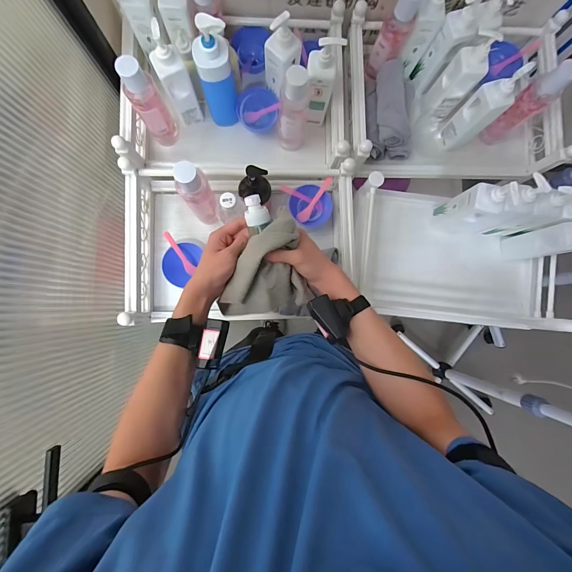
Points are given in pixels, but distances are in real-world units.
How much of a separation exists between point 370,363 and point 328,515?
237 mm

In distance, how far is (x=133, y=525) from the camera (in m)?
0.234

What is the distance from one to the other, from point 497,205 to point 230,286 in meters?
0.536

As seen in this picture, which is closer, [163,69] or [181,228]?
[163,69]

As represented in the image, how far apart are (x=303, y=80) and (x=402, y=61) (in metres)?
0.312

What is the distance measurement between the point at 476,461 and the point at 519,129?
82.5cm

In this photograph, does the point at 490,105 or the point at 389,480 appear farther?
the point at 490,105

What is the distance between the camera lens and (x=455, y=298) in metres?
0.748

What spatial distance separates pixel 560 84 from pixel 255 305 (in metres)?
0.737

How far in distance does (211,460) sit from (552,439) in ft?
6.095

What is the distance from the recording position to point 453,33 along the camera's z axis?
62.1cm

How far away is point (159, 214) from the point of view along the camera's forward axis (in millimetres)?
743

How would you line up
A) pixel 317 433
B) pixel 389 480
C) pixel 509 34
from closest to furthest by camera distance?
pixel 389 480 → pixel 317 433 → pixel 509 34

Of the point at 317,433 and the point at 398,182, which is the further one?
the point at 398,182

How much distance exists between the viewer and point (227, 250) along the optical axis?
18.06 inches

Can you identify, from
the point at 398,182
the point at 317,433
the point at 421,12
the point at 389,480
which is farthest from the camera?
the point at 398,182

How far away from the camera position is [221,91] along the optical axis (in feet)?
2.208

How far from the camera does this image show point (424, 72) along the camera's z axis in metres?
0.717

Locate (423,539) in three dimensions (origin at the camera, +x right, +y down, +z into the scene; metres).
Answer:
(0.089, 0.165, 0.198)

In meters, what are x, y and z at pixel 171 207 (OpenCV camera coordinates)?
(-0.284, -0.194, 0.758)

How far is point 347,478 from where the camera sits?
0.806ft

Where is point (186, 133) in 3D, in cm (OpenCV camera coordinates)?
(-24.1, -37.2, 74.4)

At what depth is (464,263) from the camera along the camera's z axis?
2.551 feet
